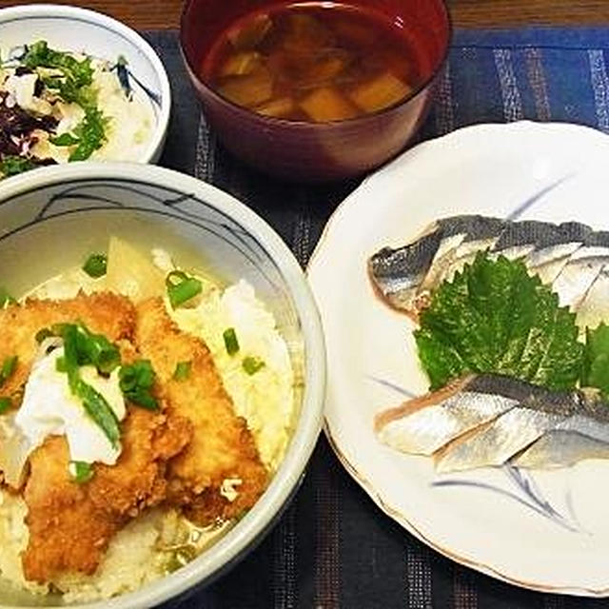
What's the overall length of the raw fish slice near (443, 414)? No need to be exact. 2 inches
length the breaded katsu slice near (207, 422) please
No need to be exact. 4 inches
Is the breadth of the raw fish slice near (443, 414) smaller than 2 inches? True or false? true
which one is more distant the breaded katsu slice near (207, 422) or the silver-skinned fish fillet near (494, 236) the silver-skinned fish fillet
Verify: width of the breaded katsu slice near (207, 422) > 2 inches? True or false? false
